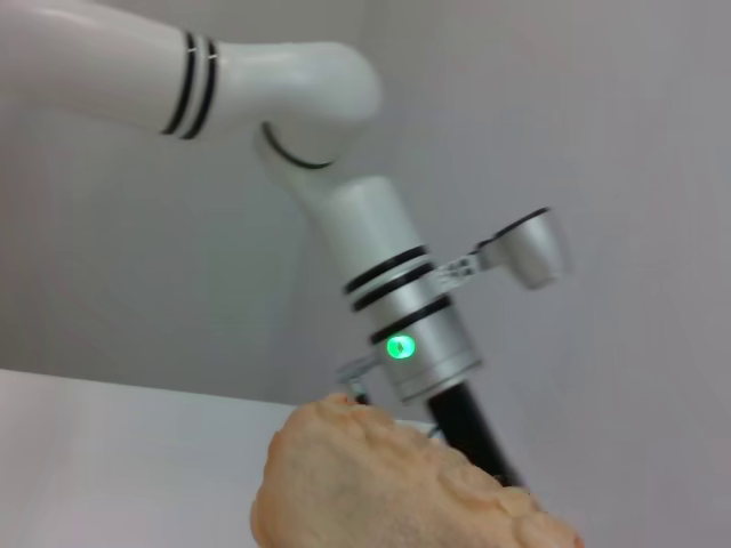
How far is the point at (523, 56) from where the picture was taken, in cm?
77.1 cm
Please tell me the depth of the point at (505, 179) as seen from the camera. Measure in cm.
77.4 cm
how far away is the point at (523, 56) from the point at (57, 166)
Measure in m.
0.800 m
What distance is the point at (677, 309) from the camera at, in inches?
22.0 in
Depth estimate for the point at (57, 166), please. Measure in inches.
45.9 in
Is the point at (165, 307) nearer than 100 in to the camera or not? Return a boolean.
true
